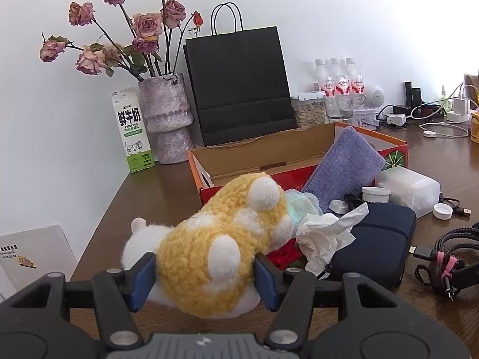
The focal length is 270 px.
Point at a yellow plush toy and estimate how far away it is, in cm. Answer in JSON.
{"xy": [203, 257], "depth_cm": 12.5}
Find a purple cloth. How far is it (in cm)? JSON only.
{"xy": [349, 166], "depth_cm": 31.0}
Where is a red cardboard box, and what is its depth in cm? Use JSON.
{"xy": [289, 155], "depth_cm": 54.8}
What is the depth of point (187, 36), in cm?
70.6
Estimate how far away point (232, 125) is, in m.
0.71
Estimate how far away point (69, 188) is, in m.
0.86
